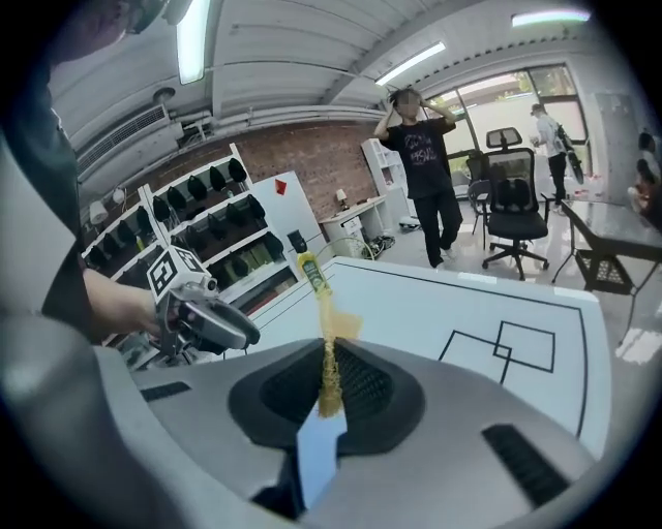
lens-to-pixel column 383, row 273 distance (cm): 44
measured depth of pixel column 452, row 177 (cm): 216
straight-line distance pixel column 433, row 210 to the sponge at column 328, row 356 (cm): 154
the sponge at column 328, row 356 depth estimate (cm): 10
